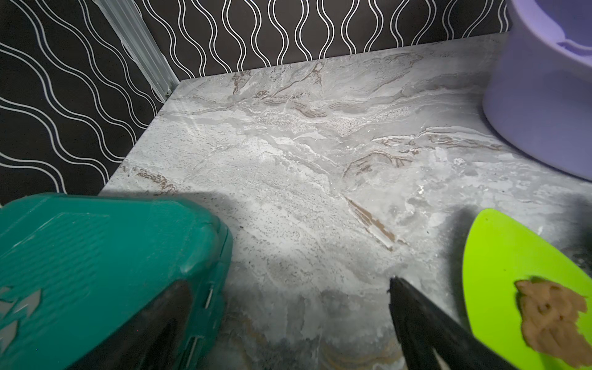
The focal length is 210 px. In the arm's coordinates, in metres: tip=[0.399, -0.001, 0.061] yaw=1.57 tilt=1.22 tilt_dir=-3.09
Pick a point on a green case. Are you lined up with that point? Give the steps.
Green case: at (96, 255)
Where the gripper would land if it went straight down: (304, 317)
Error right in the image ≈ -0.117 m
Error up in the image ≈ 0.024 m
Image right, in the arm's axes = (cos(yaw), sin(yaw)) = (cos(1.57), sin(1.57)) = (0.001, 1.000)
Image up, in the arm's axes = (-sin(yaw), cos(yaw)) = (-1.000, 0.001)
Move = error right · image right + error up · image up = -0.117 · (0.001, 1.000) + 0.024 · (-1.000, 0.001) = (-0.024, -0.117) m
New position = tip + move = (0.399, -0.001) + (-0.024, -0.117) = (0.375, -0.118) m
Distance to move = √((-0.024)² + (-0.117)²) = 0.119 m
Lined up (within 0.02 m)? 0.119 ≥ 0.02, so no
